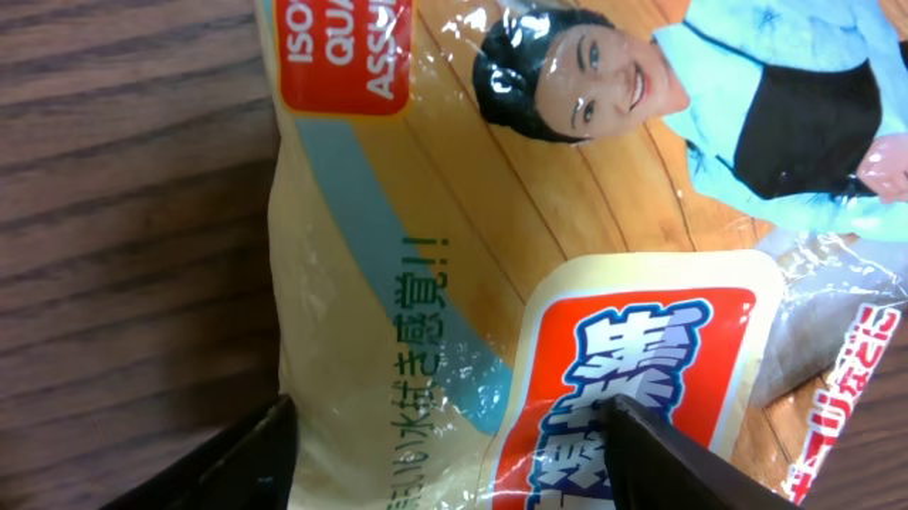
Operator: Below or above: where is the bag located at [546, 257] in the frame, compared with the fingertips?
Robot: above
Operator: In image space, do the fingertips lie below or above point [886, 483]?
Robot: above
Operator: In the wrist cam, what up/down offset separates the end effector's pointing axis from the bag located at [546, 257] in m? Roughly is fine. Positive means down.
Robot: -0.04
